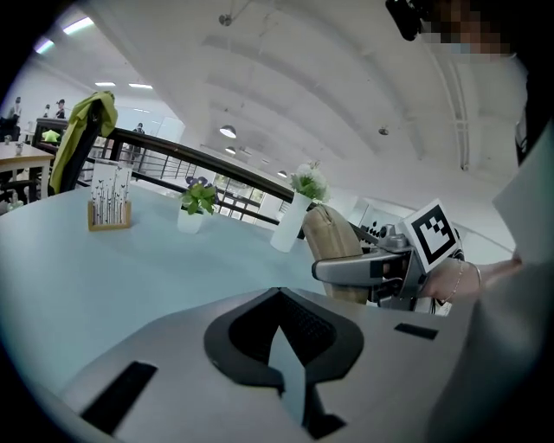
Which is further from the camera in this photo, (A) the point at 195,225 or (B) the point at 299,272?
(B) the point at 299,272

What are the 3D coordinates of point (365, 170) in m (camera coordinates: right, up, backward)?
(2.973, 1.790, -3.689)

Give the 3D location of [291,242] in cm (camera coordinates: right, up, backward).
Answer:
(5.9, -7.7, -51.8)

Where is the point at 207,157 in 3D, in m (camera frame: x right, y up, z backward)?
(-0.371, 0.358, -0.610)

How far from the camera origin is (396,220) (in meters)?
3.583

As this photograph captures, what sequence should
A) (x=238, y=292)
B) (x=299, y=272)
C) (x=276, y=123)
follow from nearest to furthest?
1. (x=238, y=292)
2. (x=299, y=272)
3. (x=276, y=123)

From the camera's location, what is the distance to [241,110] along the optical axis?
10.633 ft

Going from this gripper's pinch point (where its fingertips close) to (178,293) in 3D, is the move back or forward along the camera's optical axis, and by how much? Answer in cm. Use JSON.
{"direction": "forward", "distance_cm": 4.9}

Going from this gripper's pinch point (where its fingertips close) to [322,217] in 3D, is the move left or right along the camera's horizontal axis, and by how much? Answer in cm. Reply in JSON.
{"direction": "right", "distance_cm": 4.8}

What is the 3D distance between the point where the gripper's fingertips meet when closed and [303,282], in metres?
0.277

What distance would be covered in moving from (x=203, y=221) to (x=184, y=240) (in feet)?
0.554

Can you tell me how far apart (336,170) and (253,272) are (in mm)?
5401

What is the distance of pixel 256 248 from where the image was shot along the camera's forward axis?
43.6 cm

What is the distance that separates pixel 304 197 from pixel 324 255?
1.163 feet

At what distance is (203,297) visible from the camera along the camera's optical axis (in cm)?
17.8

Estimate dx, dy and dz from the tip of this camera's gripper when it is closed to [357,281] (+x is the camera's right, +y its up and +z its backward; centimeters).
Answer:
(8.3, -1.2, -1.6)

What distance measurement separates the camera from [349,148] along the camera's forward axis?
11.296 ft

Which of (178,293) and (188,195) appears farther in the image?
(188,195)

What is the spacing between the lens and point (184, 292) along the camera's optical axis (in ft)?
0.544

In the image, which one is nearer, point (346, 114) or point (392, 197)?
point (346, 114)

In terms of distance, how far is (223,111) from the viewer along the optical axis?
337.6 cm

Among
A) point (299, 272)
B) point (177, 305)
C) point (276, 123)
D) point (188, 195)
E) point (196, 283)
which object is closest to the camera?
point (177, 305)

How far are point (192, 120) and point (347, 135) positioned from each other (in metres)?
4.844

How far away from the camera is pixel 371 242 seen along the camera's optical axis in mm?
1350

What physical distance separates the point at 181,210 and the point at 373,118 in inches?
150.67

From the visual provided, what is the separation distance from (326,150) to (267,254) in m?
4.772

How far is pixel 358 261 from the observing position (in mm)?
126
